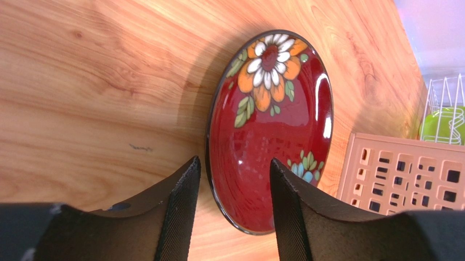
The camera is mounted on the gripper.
how far ahead of the gripper tips is the pink organizer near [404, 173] along its axis
Use millimeters. Roughly is fine. Answer in JSON.
=> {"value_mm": 61}
Could you estimate how far the dark red floral plate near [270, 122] is from the camera in millimeters? Roughly is fine. Answer in JSON.
=> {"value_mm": 192}
For alignment with the pink organizer, what lateral step should the arm take in millimeters? Roughly is fine. Answer in JSON. Positive means left.
=> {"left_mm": -200}
